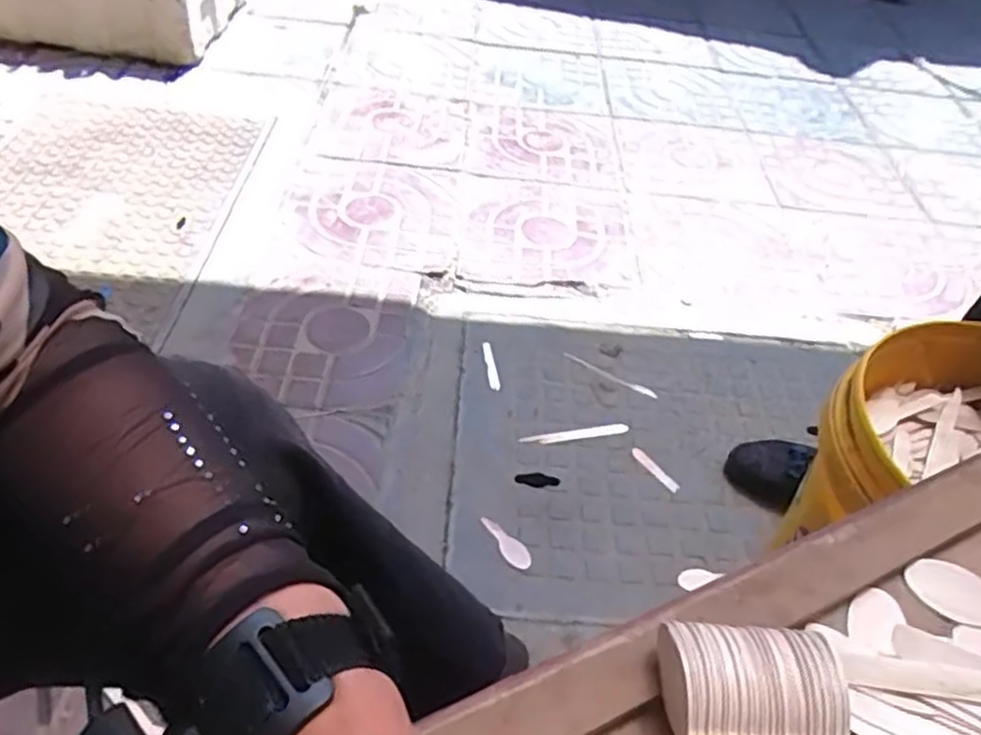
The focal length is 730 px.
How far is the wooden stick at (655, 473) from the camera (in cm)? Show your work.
Opposite edges: (632, 448), (677, 491)
Real span parallel to the image plane ≈ 8.3 cm
Span in the image = √((677 - 632)² + (491 - 448)²) = 62 px
Depth = focal length × real span / span in the image = 730 × 8.3 / 62 = 97.7 cm
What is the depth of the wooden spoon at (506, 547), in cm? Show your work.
Opposite edges: (480, 518), (529, 567)
Real span parallel to the image plane ≈ 8.2 cm
Span in the image = √((529 - 480)² + (567 - 518)²) = 69 px
Depth = focal length × real span / span in the image = 730 × 8.2 / 69 = 86.8 cm
